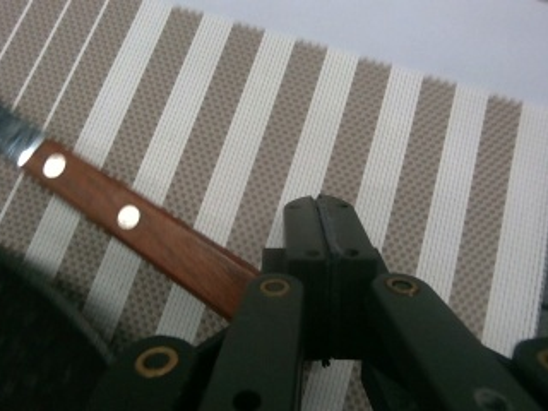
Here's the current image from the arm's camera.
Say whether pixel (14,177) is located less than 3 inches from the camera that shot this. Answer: No.
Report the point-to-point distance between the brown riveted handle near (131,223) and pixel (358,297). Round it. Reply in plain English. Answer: The 3D distance between the brown riveted handle near (131,223) and pixel (358,297) comes to 2 inches.
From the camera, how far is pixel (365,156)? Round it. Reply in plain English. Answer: Relative to the camera, pixel (365,156) sits at a depth of 5 inches.
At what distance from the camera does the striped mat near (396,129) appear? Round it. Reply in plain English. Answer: The striped mat near (396,129) sits 5 inches from the camera.
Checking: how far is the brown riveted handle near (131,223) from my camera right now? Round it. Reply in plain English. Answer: The z-distance from the camera to the brown riveted handle near (131,223) is 3 inches.
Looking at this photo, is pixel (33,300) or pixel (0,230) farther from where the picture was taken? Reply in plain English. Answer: Out of pixel (33,300) and pixel (0,230), the one further from the camera is pixel (0,230).
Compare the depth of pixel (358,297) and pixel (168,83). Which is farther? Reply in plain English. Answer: Between pixel (358,297) and pixel (168,83), the more distant from the lens is pixel (168,83).
